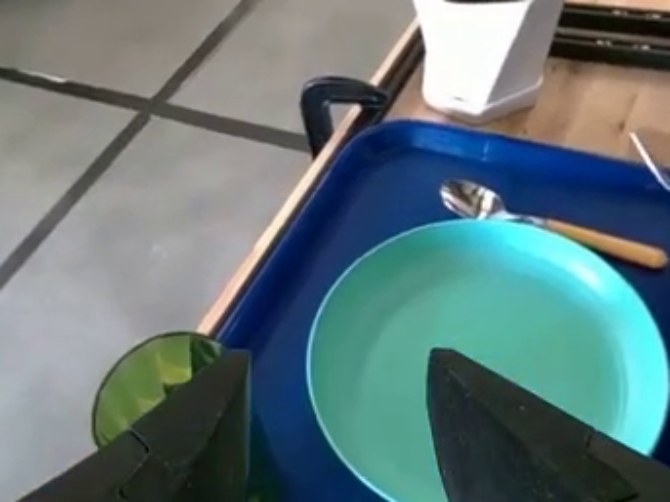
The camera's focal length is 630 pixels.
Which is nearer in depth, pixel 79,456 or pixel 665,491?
pixel 665,491
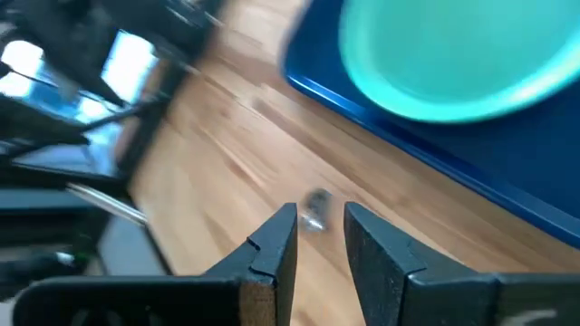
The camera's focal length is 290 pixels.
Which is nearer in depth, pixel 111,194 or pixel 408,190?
pixel 408,190
